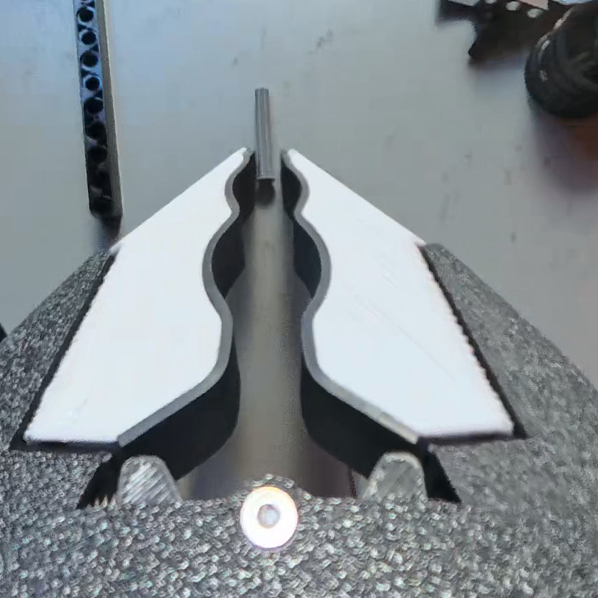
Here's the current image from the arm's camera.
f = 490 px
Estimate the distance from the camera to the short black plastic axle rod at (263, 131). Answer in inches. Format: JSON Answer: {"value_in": 5.7}
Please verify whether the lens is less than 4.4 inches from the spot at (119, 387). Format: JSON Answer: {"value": true}
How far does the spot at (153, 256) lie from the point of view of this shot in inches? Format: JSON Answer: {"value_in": 3.7}
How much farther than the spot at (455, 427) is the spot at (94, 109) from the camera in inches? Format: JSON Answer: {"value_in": 2.9}
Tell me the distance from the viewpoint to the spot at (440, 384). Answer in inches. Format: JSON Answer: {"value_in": 3.0}
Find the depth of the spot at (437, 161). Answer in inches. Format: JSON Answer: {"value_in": 5.9}
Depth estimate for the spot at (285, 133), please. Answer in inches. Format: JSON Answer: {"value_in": 5.9}
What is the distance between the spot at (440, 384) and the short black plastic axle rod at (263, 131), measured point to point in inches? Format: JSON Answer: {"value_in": 3.9}
